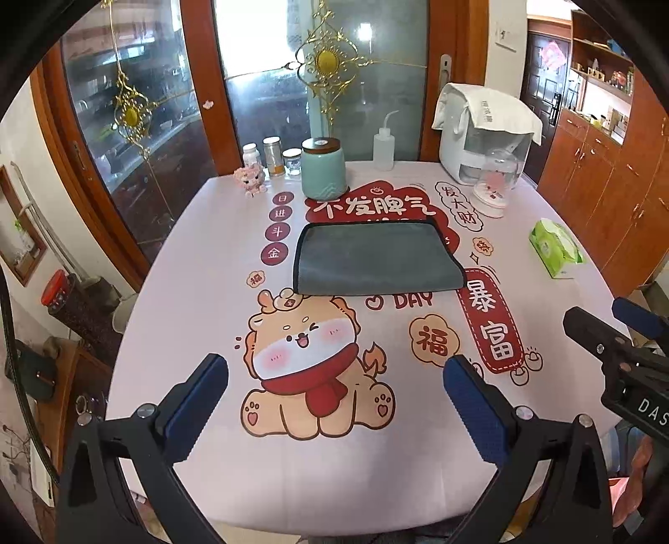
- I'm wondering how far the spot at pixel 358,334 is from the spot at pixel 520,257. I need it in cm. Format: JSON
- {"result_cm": 41.8}
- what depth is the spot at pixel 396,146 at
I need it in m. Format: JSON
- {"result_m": 0.760}
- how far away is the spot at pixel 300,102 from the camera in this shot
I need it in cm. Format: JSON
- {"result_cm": 62.5}
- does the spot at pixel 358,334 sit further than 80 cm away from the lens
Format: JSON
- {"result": false}
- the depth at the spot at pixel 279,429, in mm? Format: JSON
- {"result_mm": 295}
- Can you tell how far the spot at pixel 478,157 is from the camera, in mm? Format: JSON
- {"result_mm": 555}
